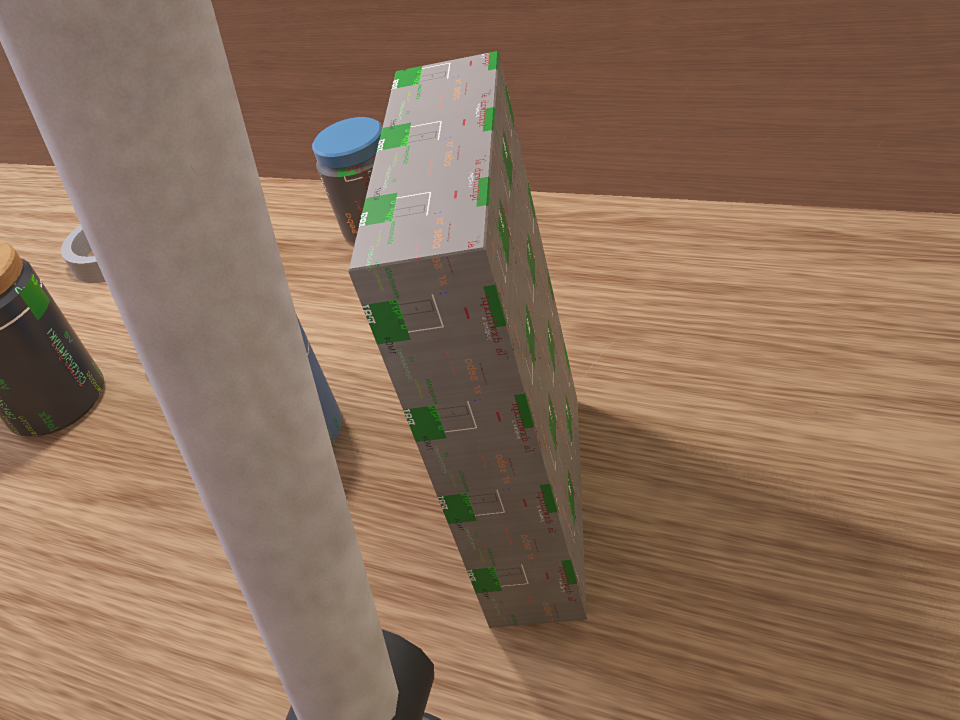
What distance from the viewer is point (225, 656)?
0.58 metres

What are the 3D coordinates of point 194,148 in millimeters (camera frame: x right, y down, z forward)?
(-61, -45, 208)

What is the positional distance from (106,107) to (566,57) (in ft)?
7.76

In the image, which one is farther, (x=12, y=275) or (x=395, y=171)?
(x=12, y=275)

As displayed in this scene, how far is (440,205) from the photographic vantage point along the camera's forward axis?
404 mm

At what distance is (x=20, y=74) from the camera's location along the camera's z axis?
19.8 centimetres

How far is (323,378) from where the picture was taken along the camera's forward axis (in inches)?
26.69

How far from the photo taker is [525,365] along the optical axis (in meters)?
0.44

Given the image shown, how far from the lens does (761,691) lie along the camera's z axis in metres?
0.49

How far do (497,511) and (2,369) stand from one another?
17.47 inches

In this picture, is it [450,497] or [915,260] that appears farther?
[915,260]

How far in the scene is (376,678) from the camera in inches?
14.92

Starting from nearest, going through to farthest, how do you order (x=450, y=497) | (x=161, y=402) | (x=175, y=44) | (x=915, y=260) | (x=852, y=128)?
(x=175, y=44) → (x=161, y=402) → (x=450, y=497) → (x=915, y=260) → (x=852, y=128)

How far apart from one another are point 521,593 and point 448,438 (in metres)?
0.13

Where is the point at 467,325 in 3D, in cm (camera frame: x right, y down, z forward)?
(-0.5, -1.4, 40.1)

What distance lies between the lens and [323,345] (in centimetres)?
78.3

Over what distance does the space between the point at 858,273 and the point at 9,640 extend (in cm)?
63.2
